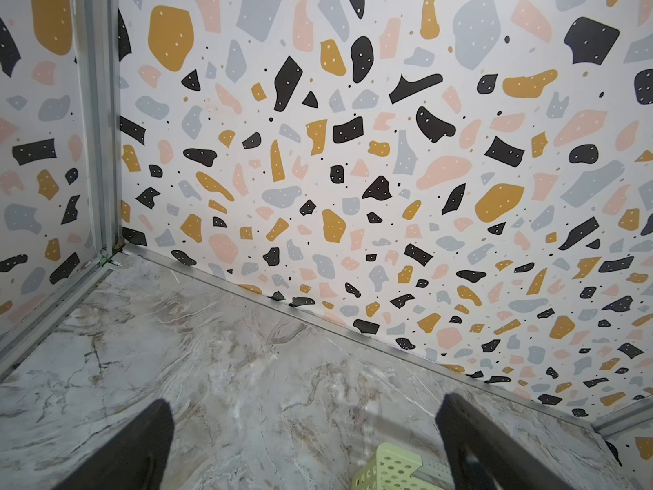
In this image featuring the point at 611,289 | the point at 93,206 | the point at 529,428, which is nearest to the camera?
the point at 93,206

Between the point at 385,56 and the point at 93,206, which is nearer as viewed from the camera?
the point at 385,56

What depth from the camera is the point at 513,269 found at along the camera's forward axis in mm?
502

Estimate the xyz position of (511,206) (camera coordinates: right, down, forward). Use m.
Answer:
(0.277, -0.054, 0.441)

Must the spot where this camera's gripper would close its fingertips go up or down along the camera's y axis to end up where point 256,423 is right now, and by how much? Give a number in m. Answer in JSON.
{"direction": "down", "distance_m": 0.174}

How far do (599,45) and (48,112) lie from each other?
632 millimetres

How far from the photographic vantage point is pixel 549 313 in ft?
1.811

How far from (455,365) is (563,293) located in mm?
250

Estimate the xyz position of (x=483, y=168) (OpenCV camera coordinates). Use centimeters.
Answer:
(22.0, -10.0, 41.2)

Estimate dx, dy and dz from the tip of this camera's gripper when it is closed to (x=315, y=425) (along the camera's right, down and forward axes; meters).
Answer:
(-0.010, 0.195, 0.305)

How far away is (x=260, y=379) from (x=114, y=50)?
0.461 metres

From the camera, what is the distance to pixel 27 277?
1.136 ft

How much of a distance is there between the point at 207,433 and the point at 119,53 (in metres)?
0.468

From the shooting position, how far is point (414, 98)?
0.366m

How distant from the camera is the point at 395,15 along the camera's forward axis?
0.323 m

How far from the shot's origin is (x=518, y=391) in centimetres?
68.3

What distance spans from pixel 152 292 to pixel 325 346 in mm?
313

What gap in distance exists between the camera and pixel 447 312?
56.2 cm

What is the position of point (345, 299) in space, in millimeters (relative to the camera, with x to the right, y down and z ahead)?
(36, 104, 555)

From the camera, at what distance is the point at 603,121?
0.378 metres

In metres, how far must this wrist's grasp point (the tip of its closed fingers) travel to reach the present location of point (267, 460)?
0.325

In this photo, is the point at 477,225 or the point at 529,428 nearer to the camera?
the point at 477,225

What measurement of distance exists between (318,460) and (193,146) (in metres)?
0.455

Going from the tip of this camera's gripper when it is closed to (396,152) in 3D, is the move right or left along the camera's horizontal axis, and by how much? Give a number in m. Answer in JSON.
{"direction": "right", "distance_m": 0.105}

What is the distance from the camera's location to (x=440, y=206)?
0.444 m

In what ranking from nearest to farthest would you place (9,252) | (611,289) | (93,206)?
1. (9,252)
2. (93,206)
3. (611,289)

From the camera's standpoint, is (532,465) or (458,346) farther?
(458,346)
